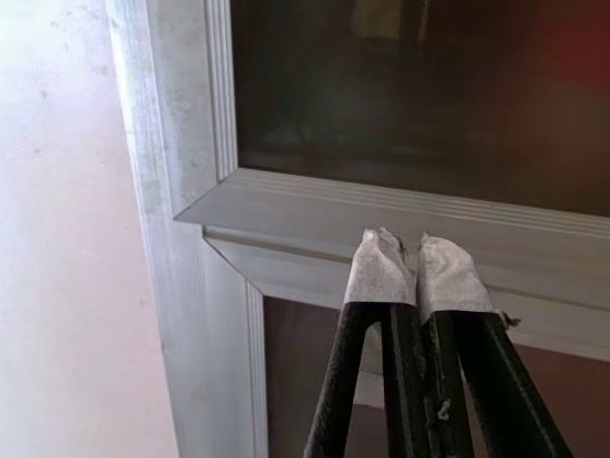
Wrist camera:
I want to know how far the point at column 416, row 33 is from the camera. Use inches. 11.9 inches from the camera.
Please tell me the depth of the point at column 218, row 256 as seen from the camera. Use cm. Around 38.0 centimeters.
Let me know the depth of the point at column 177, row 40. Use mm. 314 millimeters from the camera.
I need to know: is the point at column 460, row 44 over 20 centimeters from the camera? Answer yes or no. yes
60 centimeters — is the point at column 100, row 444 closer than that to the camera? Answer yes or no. no
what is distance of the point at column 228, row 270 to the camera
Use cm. Around 38.4 centimeters.
